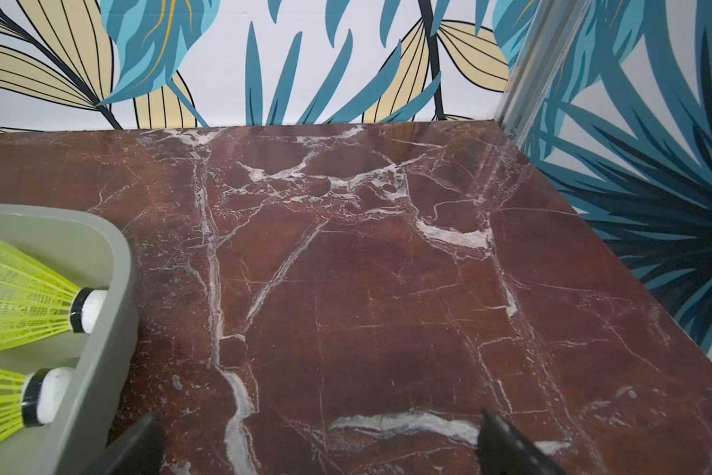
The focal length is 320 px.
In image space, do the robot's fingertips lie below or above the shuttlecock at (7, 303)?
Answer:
Below.
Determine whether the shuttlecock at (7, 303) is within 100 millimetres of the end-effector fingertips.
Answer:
No.
